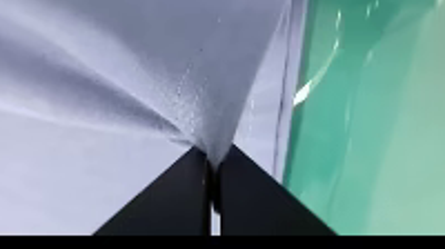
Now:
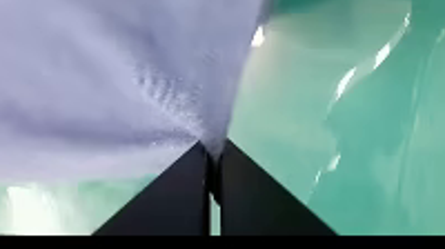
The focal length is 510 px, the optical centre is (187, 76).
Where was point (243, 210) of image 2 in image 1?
on the gripper
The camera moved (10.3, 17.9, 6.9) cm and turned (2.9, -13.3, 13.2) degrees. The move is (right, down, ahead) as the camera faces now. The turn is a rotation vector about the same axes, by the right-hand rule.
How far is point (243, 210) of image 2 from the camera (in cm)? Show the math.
In image 1: it moves with the camera, so can't triangulate
Depth by eye ≈ 11.9 cm
